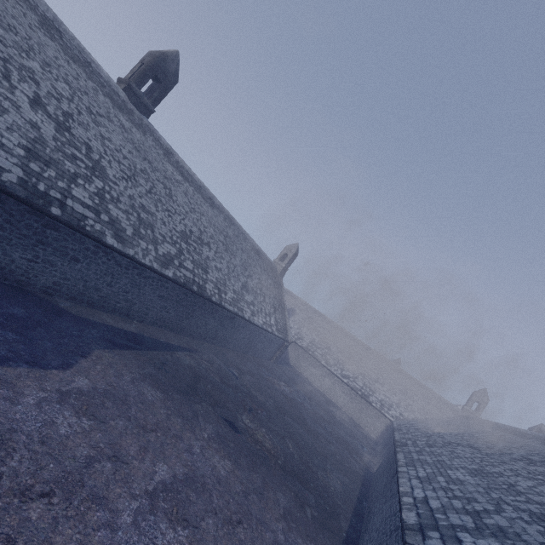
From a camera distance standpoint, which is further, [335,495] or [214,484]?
[335,495]

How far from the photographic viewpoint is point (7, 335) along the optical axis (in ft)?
24.2

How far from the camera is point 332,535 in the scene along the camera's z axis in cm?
939

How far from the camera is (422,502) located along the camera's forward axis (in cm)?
739

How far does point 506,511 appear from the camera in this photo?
260 inches

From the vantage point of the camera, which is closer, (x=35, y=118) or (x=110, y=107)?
(x=35, y=118)

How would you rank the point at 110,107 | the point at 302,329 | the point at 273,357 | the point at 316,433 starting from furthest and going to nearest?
the point at 302,329 → the point at 273,357 → the point at 316,433 → the point at 110,107

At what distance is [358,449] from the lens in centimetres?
2238

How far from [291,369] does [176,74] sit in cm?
3202

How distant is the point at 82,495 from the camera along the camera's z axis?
5121 mm

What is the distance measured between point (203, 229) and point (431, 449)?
61.5ft

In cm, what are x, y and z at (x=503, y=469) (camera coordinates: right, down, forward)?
(854, 728, 1006)

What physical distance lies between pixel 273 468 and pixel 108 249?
11.1 metres

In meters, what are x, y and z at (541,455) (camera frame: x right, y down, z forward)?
(12.55, 8.53, 12.73)

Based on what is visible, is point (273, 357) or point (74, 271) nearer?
point (74, 271)

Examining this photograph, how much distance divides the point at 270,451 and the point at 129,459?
22.6 feet

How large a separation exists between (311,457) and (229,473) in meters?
7.26

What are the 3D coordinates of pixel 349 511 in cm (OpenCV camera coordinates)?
(333, 1031, 1177)

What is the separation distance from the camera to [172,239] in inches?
603

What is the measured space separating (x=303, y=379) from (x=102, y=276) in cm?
2880

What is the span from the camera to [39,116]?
973 centimetres

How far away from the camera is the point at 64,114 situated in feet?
35.4

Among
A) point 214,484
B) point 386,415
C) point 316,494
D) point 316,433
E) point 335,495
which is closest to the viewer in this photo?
point 214,484
